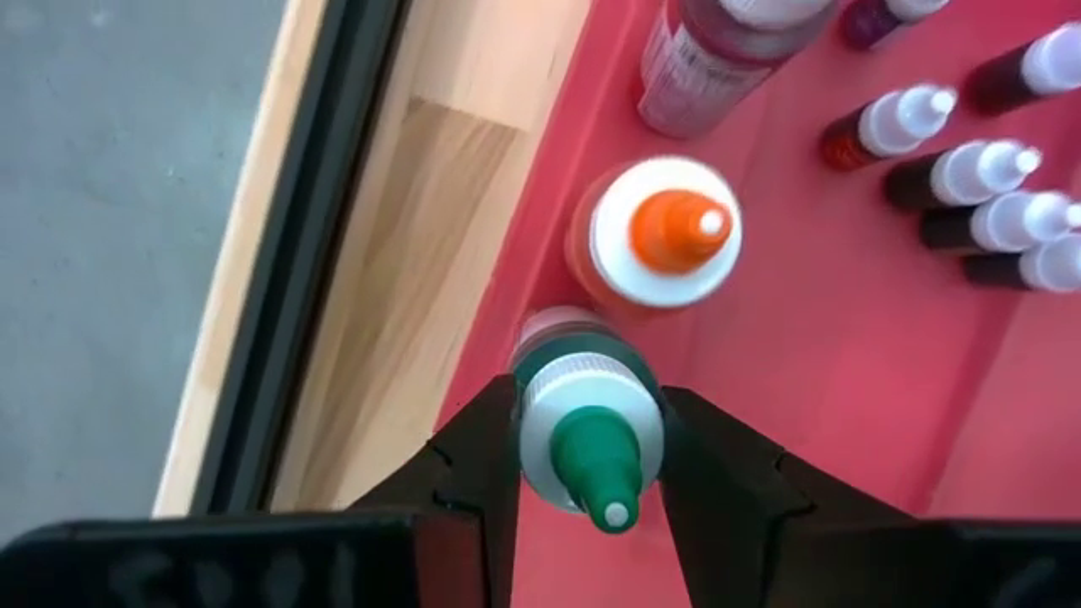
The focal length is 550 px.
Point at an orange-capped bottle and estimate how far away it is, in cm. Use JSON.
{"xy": [668, 238], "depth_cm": 9.1}
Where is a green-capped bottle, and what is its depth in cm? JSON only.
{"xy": [583, 424], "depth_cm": 9.1}
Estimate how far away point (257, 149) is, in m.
0.193
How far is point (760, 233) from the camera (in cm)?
19.6
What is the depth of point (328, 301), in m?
0.199
